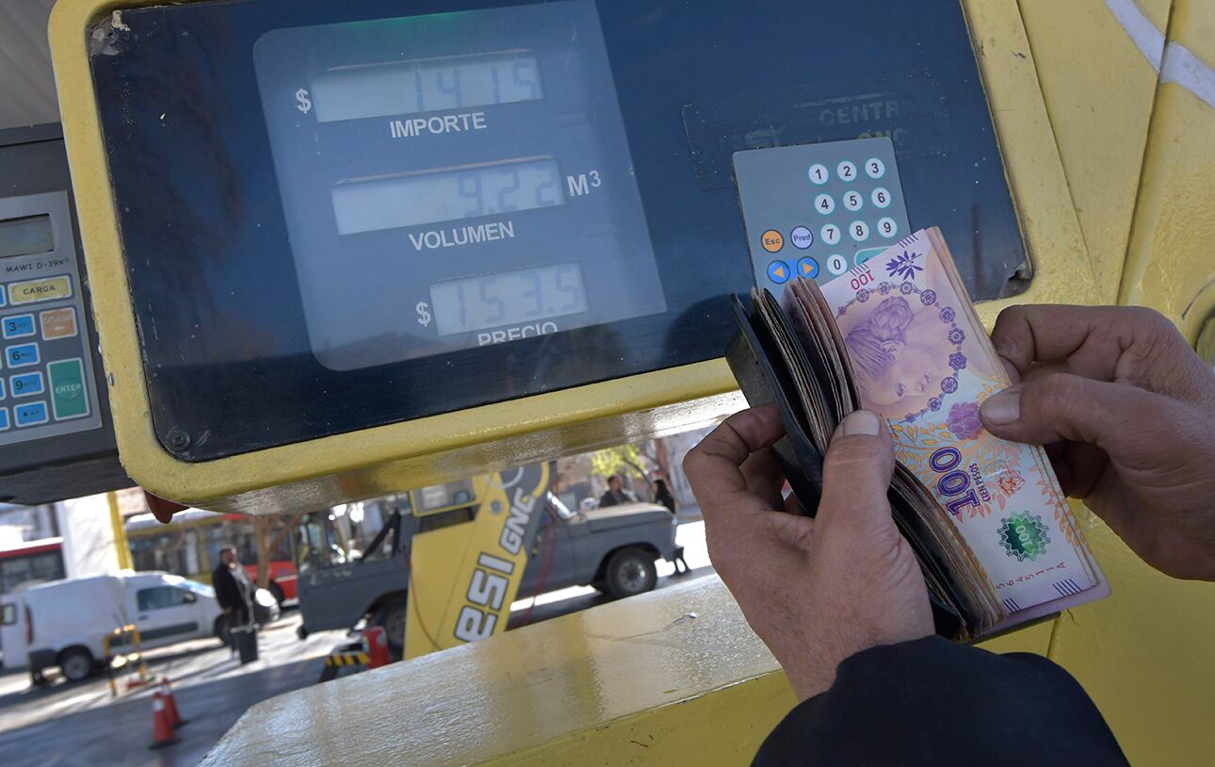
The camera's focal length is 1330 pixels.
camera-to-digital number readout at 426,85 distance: 0.607 m
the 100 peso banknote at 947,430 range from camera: 0.519 m
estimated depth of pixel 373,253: 0.592 m
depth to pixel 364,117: 0.600 m
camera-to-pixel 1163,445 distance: 0.510 m
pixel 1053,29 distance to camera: 0.682 m
